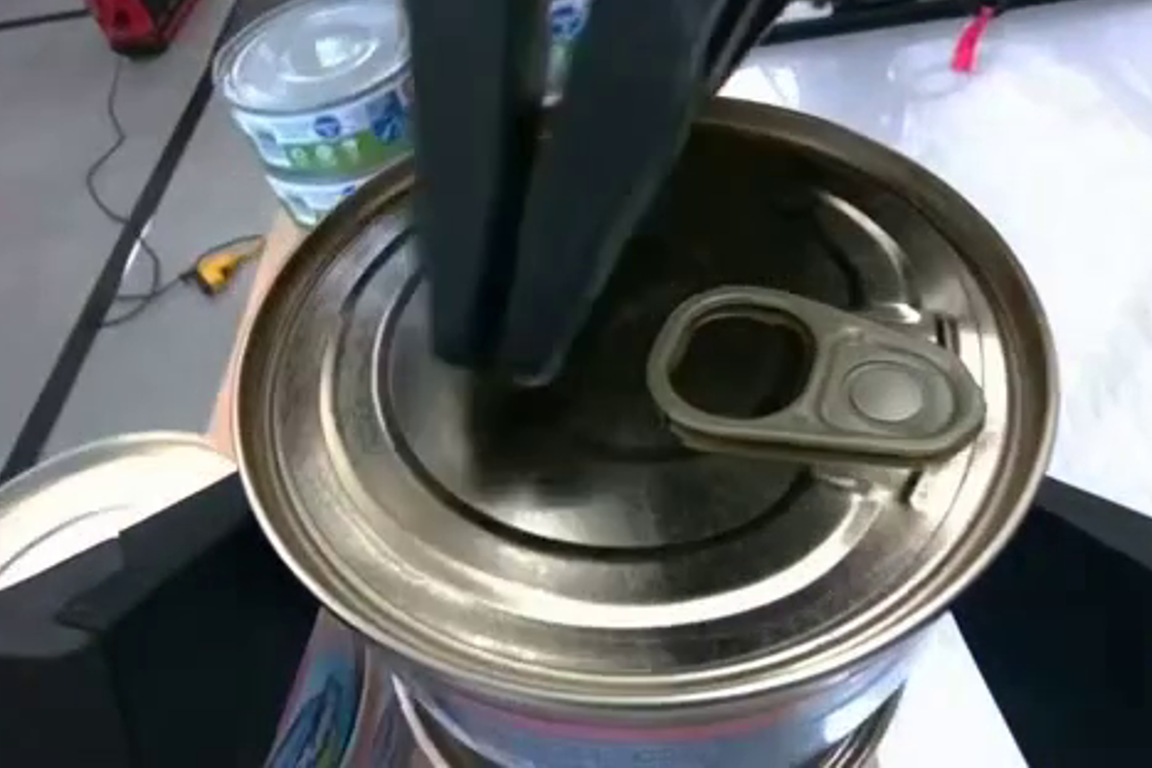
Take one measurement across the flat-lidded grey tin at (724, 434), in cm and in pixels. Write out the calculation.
Real span ~ 8.4 cm
Opposite edges: (238, 434), (1052, 434)
Span in the image = 1052 - 238 = 814 px
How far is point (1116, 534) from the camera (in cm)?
7.5
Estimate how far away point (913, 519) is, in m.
0.077
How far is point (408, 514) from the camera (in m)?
0.080
